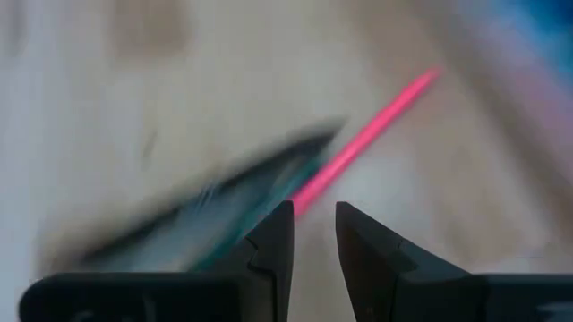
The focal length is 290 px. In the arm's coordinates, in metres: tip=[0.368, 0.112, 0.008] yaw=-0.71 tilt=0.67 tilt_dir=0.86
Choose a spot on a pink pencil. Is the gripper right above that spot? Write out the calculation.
Pink pencil: pixel (309, 192)
Where the gripper would land: (310, 220)
Gap right in the image ~ -0.001 m
Gap up in the image ~ 0.012 m
Image right, in the arm's axes = (cos(yaw), sin(yaw)) = (cos(-0.71), sin(-0.71)) = (0.758, -0.652)
Image up, in the arm's axes = (-sin(yaw), cos(yaw)) = (0.652, 0.758)
Move = gap right * image right + gap up * image up = -0.001 * (0.758, -0.652) + 0.012 * (0.652, 0.758) = (0.007, 0.010) m
Target = tip + move = (0.368, 0.112) + (0.007, 0.010) = (0.375, 0.122) m
Distance to move = sqrt(0.007**2 + 0.010**2) = 0.012 m
Lined up (within 0.02 m)? 0.012 < 0.02, so yes
